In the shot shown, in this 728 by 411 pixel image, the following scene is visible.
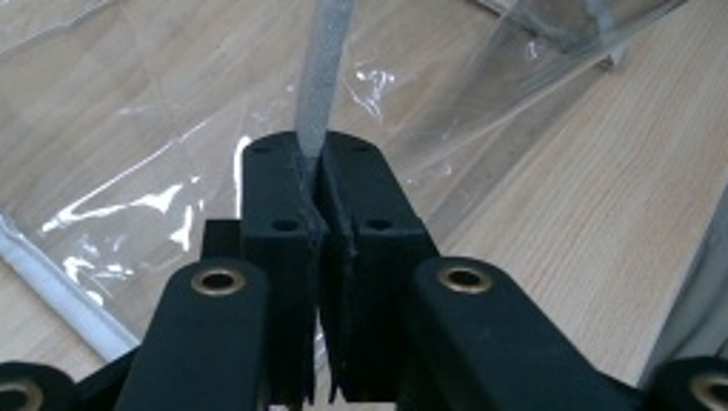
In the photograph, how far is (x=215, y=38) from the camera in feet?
0.92

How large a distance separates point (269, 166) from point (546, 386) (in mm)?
60

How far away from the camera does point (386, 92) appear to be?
0.27 meters

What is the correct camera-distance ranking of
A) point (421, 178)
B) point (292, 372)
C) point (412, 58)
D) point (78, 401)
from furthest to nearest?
point (412, 58)
point (421, 178)
point (292, 372)
point (78, 401)

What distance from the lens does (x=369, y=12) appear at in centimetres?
30.8

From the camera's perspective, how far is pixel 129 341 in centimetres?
18.5

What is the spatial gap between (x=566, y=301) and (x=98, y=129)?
7.29 inches

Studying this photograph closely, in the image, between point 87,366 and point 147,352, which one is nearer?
point 147,352

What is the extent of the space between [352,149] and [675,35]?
0.27 m

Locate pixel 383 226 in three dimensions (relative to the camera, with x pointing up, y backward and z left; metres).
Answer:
(-0.003, -0.088, -0.002)

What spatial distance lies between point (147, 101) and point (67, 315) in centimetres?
10.2

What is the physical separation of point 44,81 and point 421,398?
23.4 cm

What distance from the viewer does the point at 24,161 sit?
0.726 ft

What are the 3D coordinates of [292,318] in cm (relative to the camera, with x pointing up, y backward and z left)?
(-1.5, -8.4, 1.0)

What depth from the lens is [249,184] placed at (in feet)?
0.32

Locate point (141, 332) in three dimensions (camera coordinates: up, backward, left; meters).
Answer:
(-0.040, -0.188, 0.071)

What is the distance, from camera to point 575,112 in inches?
11.11

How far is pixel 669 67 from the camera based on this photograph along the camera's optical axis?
1.022 feet

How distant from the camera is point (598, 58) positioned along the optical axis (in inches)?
12.13

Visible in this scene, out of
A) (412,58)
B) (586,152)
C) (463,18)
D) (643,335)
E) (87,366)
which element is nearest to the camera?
(87,366)

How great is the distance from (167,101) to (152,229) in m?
0.07

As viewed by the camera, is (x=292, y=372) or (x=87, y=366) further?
(x=87, y=366)

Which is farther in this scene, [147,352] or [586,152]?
[586,152]
